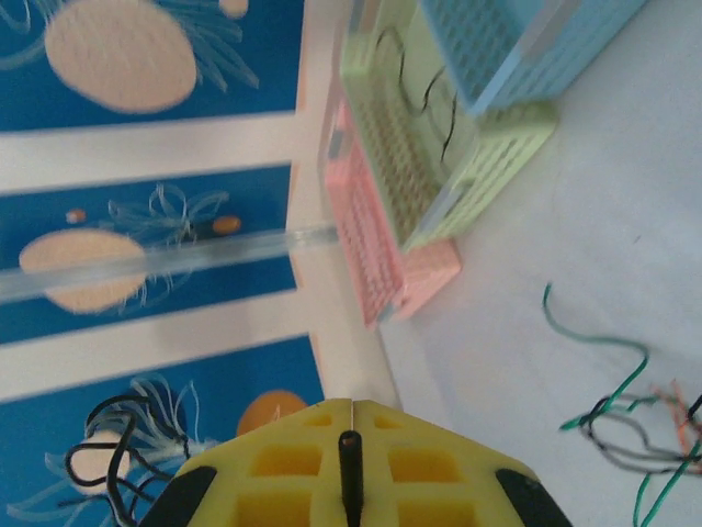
real distance point [113, 236] to point [518, 475]: 37.6 in
point [113, 236] depth: 34.2 in
nearer to lens (point [27, 65] / point [54, 189]): Point [27, 65]
